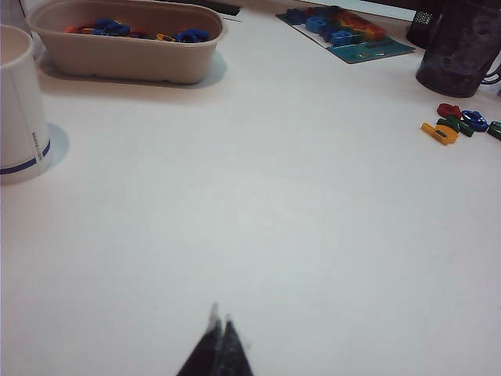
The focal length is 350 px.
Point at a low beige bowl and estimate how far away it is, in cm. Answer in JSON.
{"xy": [124, 47], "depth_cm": 32.6}
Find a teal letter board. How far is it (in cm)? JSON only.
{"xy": [348, 27], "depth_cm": 51.6}
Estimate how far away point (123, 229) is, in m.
0.227
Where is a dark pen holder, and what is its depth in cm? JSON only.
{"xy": [462, 47], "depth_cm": 38.6}
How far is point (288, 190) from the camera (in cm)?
27.0
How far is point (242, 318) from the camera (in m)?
0.193
